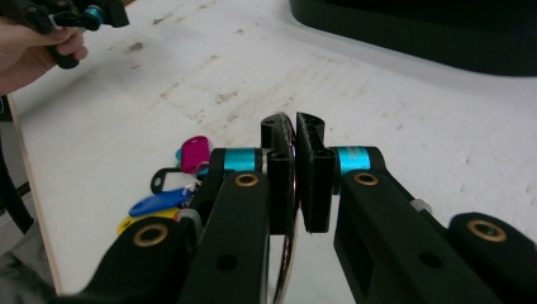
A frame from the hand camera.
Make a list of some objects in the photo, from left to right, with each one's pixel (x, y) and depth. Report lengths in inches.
- colorful plastic key tag: [162, 200]; 7.1 in
- colorful plastic key tag: [166, 213]; 7.0 in
- colorful plastic key tag: [195, 152]; 7.9 in
- black plastic base: [493, 37]; 6.7 in

